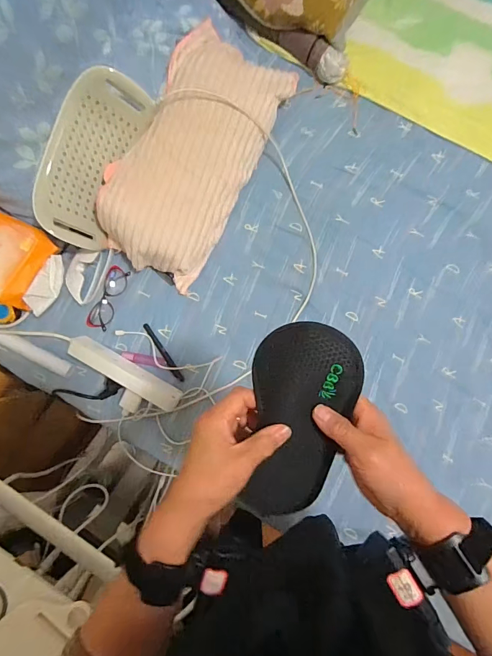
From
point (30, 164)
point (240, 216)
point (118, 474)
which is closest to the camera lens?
point (30, 164)

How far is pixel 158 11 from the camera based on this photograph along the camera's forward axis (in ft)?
2.37

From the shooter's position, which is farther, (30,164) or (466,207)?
(466,207)

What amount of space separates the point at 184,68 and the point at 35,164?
1.127 ft

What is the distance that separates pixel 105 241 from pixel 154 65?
356mm

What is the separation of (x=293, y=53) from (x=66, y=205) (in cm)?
61.4

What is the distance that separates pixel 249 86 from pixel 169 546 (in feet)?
2.59

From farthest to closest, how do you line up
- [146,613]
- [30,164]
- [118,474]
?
[118,474] > [30,164] > [146,613]

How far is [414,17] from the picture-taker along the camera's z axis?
848 millimetres

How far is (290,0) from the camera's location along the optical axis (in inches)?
28.97

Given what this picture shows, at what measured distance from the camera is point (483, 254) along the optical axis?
80.7cm

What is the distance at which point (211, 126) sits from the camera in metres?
0.73

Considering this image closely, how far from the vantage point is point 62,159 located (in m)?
0.68

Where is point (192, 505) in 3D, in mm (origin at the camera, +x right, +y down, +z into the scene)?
(-44, 144, 300)

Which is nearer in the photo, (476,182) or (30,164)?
(30,164)

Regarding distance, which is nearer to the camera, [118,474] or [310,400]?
[310,400]

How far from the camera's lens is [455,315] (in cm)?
79.8

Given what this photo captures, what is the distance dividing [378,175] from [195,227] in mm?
417

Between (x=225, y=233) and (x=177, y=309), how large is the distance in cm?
19.4

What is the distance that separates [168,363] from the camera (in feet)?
2.44

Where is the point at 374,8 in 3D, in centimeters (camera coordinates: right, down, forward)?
(29.6, -74.1, 86.1)

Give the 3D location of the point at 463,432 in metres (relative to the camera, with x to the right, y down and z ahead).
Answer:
(0.437, 0.210, 0.759)

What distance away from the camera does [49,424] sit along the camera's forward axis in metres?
1.01
